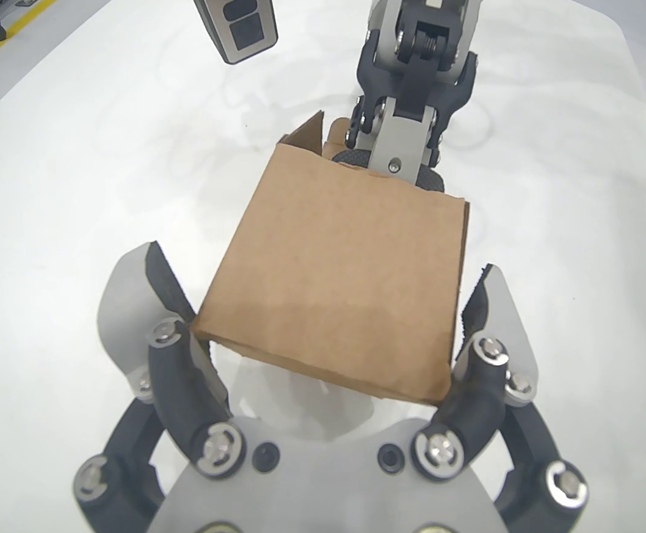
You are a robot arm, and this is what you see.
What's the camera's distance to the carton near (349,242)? About 0.11 m
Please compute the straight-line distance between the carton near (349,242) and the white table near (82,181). About 0.21 m
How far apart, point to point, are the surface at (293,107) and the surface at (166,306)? About 0.21 m
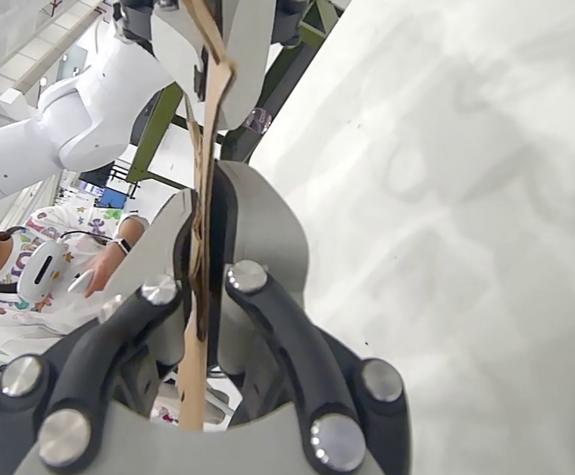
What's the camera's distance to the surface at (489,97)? About 0.26 m
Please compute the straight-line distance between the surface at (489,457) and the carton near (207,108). About 0.22 m
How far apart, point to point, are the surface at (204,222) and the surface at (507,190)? About 0.20 m
